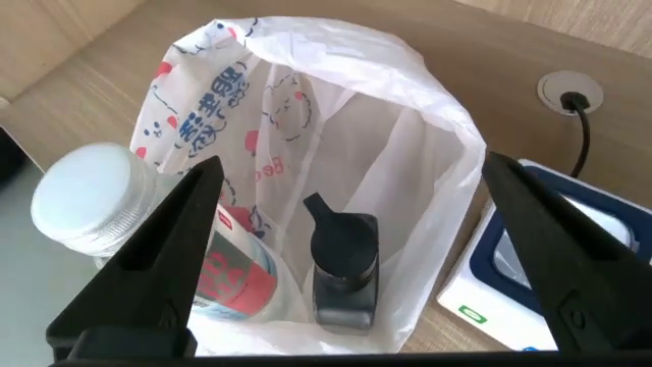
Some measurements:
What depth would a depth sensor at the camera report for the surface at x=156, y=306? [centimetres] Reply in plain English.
7.4 cm from the camera.
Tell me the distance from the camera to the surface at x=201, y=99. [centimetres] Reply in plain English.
Depth: 34.0 cm.
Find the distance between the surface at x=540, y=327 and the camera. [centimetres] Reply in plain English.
That's 19.8 cm.
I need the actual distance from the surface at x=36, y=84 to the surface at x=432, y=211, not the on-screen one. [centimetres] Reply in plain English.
Looks like 56.6 cm.
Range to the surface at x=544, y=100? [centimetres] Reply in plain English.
I'd say 34.1 cm.
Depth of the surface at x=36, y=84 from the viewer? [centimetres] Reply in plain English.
Its depth is about 47.2 cm.
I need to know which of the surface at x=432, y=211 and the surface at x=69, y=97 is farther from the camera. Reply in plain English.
Farther: the surface at x=69, y=97
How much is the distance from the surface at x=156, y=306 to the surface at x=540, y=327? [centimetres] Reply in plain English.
Close to 21.4 cm.
